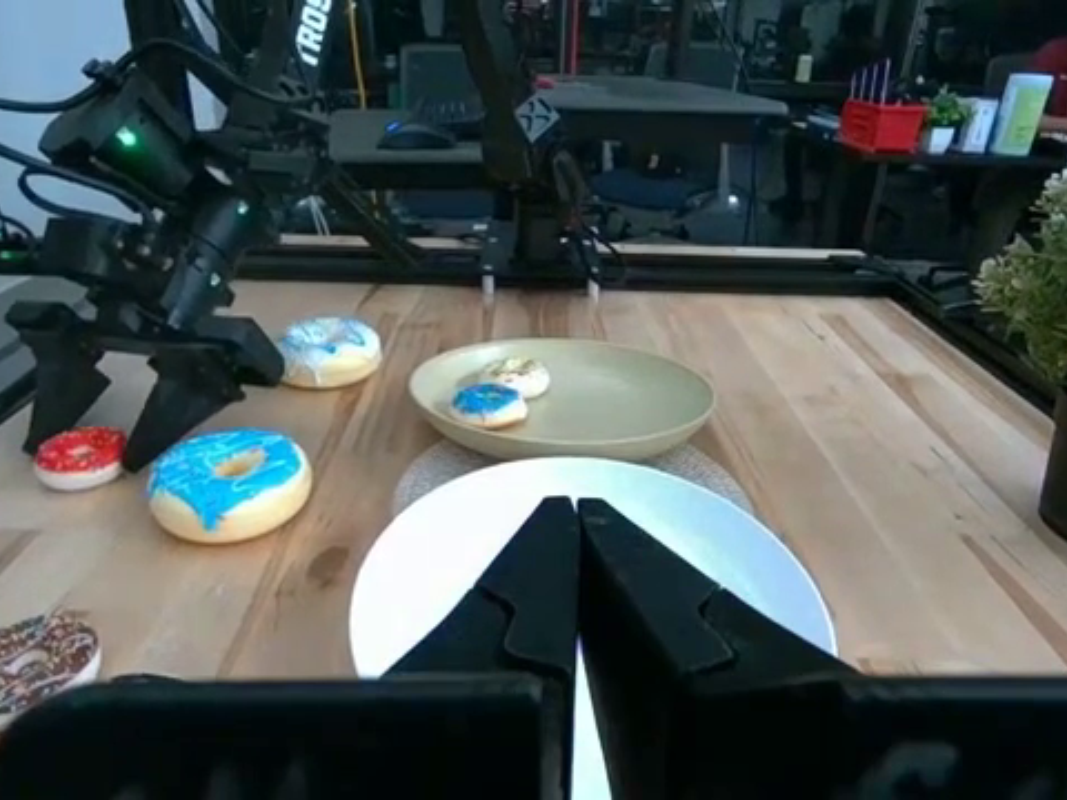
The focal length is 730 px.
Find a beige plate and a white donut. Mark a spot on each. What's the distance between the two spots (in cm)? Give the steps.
Beige plate: at (621, 410), depth ~ 48.6 cm
White donut: at (330, 345), depth ~ 52.9 cm
Difference in the image plane ~ 21.1 cm
Depth difference = 52.9 - 48.6 = 4.3 cm
Straight-line distance = sqrt(difference in the image plane**2 + depth difference**2) = sqrt(21.1**2 + 4.3**2) = 21.5 cm
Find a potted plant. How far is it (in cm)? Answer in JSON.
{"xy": [948, 112], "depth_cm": 231.8}
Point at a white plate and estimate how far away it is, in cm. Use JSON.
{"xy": [439, 545], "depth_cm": 33.5}
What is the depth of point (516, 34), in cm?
65.2
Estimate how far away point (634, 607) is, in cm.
7.1
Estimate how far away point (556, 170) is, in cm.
69.6
